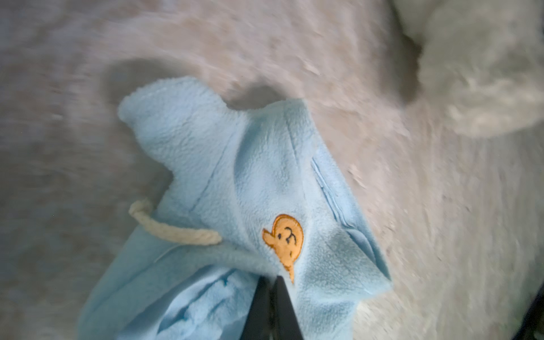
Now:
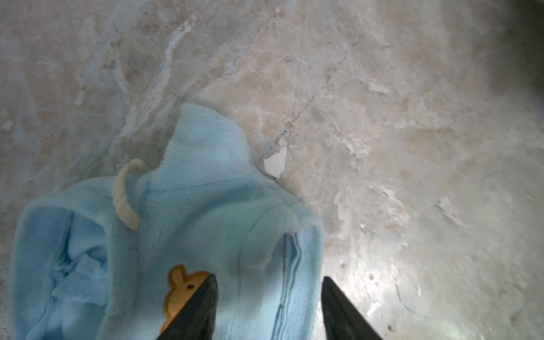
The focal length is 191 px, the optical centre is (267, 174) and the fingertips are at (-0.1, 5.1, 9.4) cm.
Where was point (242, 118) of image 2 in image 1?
[189, 67]
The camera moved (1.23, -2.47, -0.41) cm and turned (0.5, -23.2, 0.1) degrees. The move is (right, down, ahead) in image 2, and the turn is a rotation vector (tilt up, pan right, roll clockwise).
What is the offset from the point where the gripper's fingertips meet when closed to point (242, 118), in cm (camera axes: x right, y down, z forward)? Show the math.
In image 1: (189, 67)
Lens distortion: small
Without the rotation = (189, 67) rotated by (-0.5, 23.2, -0.1) degrees = (270, 77)
Disparity in y = 77 - 118 = -41 px
Pixels from centre = 77 - 174 = -97 px
Depth = (focal length * move down - pixels from centre * move ahead) / disparity = (191 * (-2.47) - (-97) * (-0.41)) / (-41) = (-471.77 - 39.77) / (-41) = -511.54 / (-41) = 12.5 cm
Right of the camera ≈ -1.7 cm
Down from the camera ≈ -3.5 cm
From the fingertips = (right, down, depth) - fingertips = (-1.7, -3.5, 12.5) - (-0.1, 5.1, 9.4) = (-1.6, -8.6, 3.1) cm
Would the fingertips close on that exact spot? no
